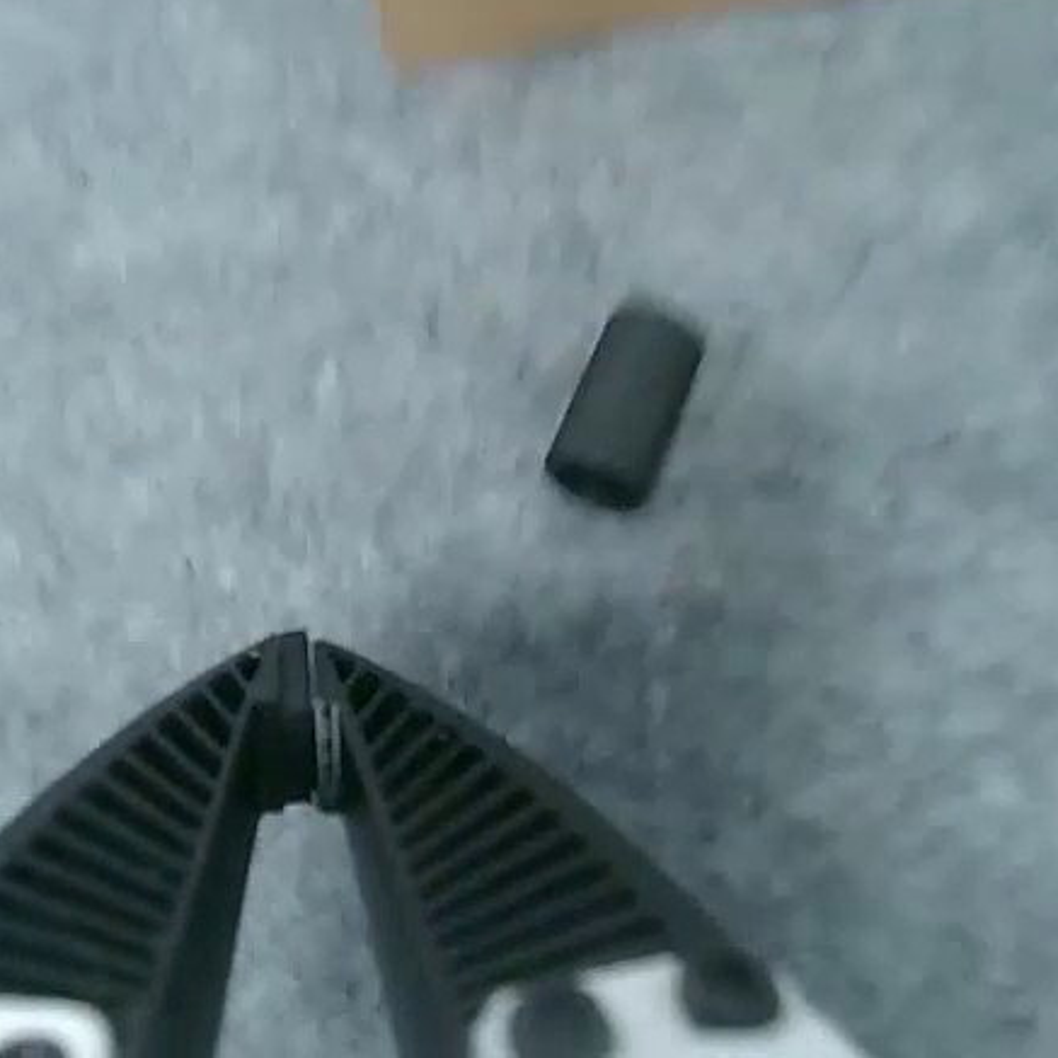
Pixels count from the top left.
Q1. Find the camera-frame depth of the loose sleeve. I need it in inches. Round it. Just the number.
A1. 7

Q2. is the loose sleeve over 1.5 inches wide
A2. no

